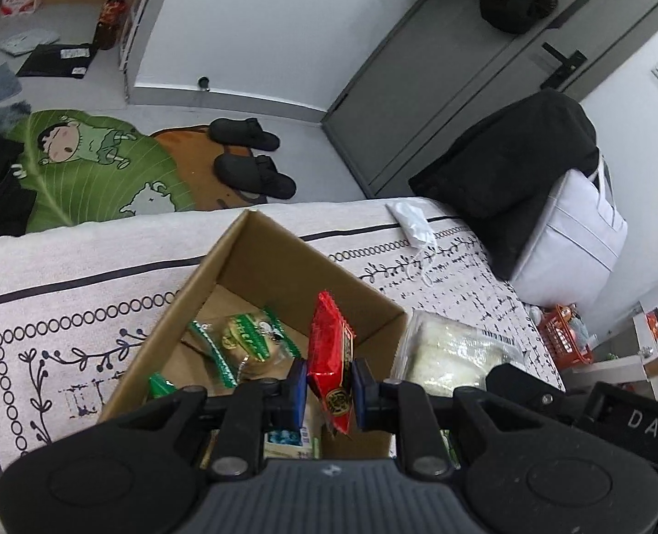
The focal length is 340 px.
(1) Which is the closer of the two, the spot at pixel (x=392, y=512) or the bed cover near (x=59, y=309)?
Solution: The spot at pixel (x=392, y=512) is closer.
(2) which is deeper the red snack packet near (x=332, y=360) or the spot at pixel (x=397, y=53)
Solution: I'd go with the spot at pixel (x=397, y=53).
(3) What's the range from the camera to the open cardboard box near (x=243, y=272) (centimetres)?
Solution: About 28.2 cm.
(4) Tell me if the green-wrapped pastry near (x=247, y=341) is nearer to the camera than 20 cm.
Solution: no
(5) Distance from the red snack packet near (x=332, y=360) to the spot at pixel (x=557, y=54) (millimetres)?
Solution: About 1207 mm, straight-line.
